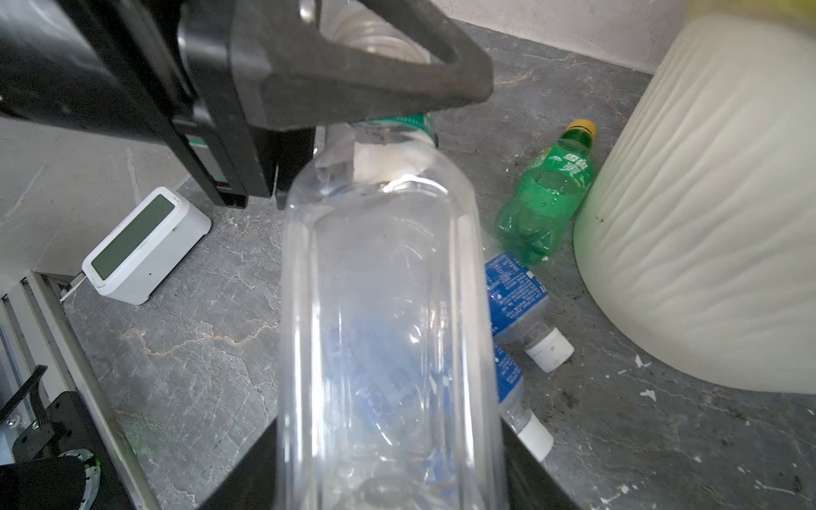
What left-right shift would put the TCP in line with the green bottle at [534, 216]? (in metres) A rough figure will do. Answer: right: 0.13 metres
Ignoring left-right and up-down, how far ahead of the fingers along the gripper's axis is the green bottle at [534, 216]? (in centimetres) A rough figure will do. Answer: around 18 centimetres
